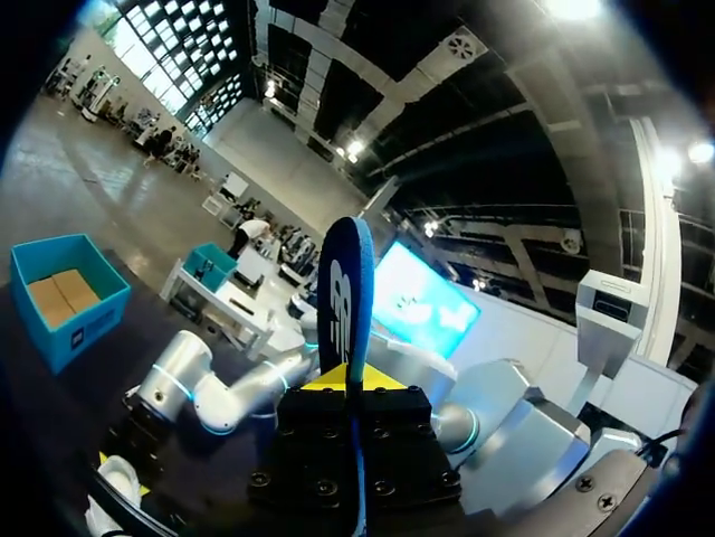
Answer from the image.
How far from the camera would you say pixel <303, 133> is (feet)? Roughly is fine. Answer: 24 ft
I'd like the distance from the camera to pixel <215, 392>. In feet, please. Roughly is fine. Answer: 1 ft
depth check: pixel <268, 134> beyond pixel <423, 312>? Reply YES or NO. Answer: YES
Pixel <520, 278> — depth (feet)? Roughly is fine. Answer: 20 ft
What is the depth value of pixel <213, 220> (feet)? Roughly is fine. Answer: 19 ft
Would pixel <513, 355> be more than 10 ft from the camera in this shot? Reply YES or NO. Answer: NO
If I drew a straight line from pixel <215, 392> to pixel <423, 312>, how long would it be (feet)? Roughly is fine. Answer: 6 ft
